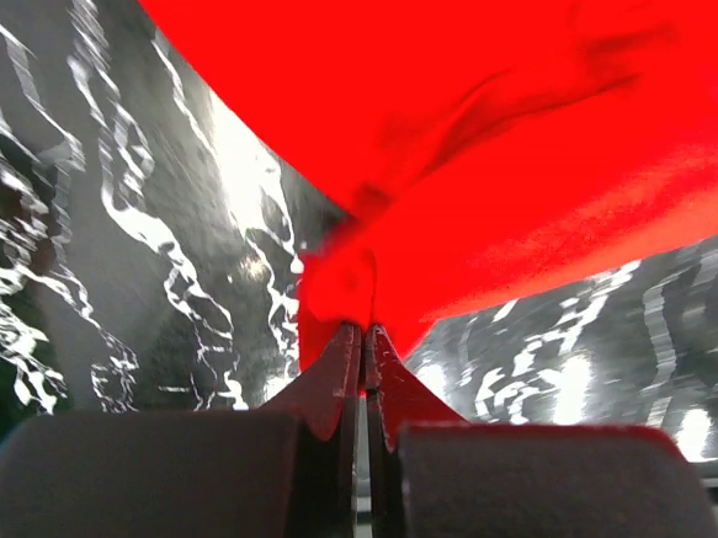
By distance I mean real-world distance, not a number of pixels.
Distance (the spot at pixel <579, 346>, the spot at pixel <595, 138>): 0.12 m
farthest of the spot at pixel <595, 138> and the spot at pixel <90, 365>: the spot at pixel <90, 365>
the spot at pixel <392, 406> z distance from camera: 0.08 m
lens-to-spot at pixel <193, 70> distance: 0.19 m
less depth (the spot at pixel <579, 346> vs the spot at pixel <464, 48>): the spot at pixel <464, 48>
depth at the spot at pixel <641, 69>: 0.17 m
straight-line distance the spot at pixel <392, 406> to the spot at pixel <641, 69>: 0.17 m
